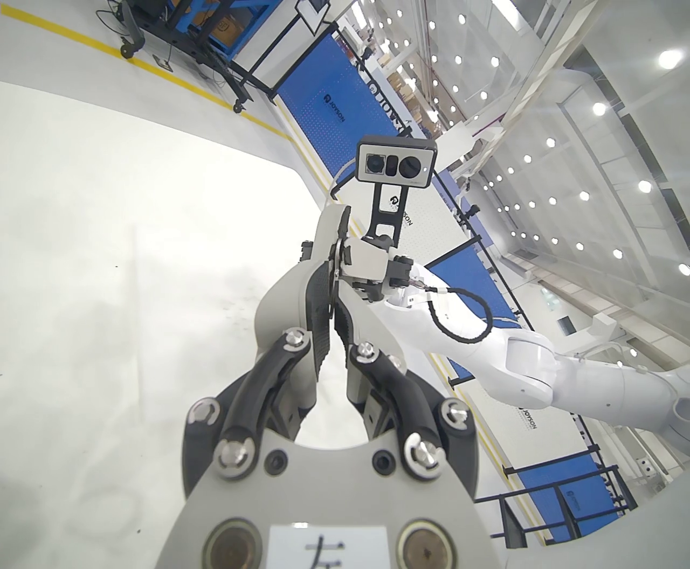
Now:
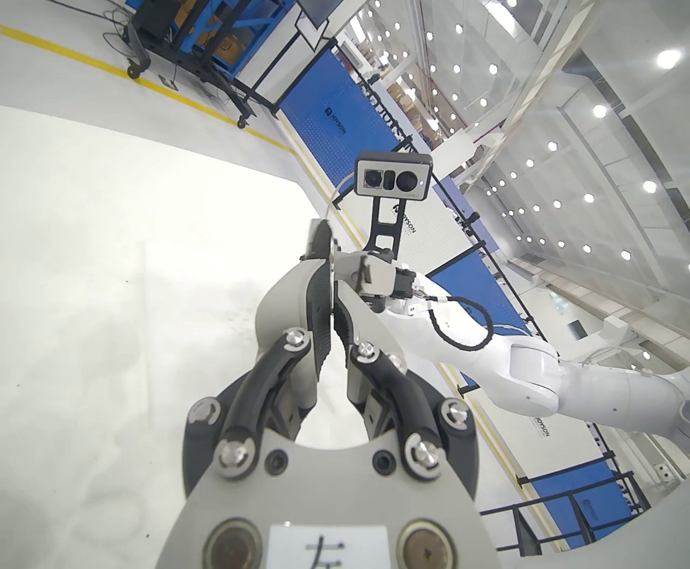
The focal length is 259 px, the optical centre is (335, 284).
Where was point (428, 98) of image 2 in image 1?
[429, 89]
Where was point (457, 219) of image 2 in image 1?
[454, 212]
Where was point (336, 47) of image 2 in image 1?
[337, 32]
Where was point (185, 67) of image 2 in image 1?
[181, 47]
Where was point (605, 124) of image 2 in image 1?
[603, 122]
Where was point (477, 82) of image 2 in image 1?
[479, 75]
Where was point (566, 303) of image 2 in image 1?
[556, 299]
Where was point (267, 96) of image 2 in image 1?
[264, 80]
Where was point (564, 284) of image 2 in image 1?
[555, 280]
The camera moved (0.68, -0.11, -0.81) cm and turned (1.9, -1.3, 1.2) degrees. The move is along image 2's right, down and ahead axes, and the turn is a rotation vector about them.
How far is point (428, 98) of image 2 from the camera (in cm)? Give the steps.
In image 1: (429, 89)
Lens distortion: too large to triangulate
Estimated depth ≈ 575.7 cm
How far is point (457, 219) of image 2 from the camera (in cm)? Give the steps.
In image 1: (454, 212)
Lens distortion: small
Without the rotation = (454, 212) rotated by (-1.9, 1.3, -1.2) degrees = (459, 218)
Shift in x = 459 - 457 = 2 px, too small to triangulate
Estimated depth ≈ 281.5 cm
